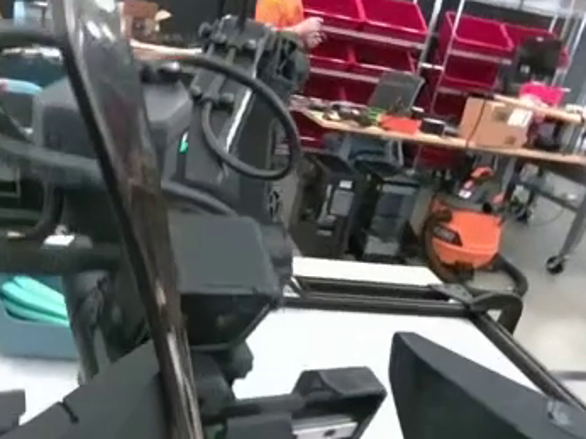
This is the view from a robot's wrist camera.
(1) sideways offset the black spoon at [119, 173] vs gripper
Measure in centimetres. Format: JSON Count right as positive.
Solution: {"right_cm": -2.6}
